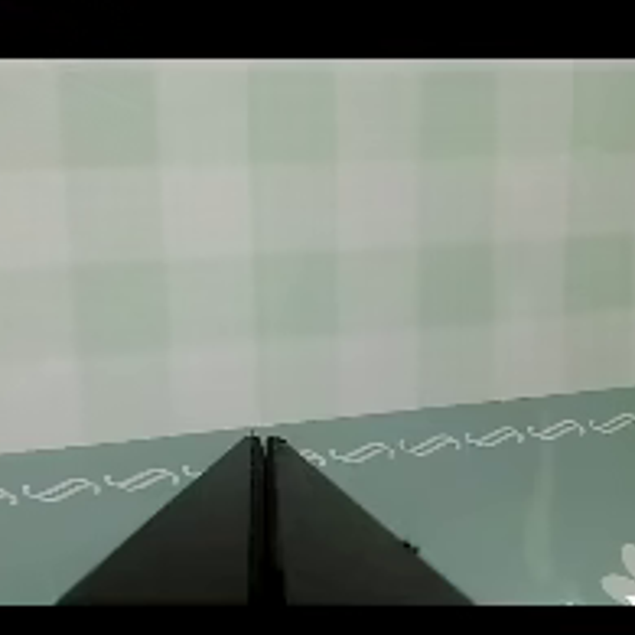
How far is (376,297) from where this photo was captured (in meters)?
0.366

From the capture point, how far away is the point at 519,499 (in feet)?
1.325

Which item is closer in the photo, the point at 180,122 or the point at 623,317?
the point at 180,122

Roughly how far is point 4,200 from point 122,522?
5.83 inches

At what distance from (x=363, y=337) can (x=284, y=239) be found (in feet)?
0.195

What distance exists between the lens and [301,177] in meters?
0.346

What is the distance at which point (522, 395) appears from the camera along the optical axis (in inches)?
15.60

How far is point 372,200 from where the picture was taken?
0.357m

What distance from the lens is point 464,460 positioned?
1.284ft

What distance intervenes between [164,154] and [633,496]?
301 mm

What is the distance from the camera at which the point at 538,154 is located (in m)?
0.379

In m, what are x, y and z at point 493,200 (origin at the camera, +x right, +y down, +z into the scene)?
(0.083, -0.055, 0.376)

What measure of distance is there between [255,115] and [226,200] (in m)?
0.038

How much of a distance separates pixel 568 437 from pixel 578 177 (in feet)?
0.431

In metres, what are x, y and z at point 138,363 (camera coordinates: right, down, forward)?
(-0.078, 0.020, 0.336)

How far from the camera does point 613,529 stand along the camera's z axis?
0.424m

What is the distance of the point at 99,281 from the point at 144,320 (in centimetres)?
2.6

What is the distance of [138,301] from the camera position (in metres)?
0.332

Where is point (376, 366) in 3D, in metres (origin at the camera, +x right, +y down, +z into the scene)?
(0.028, 0.023, 0.370)
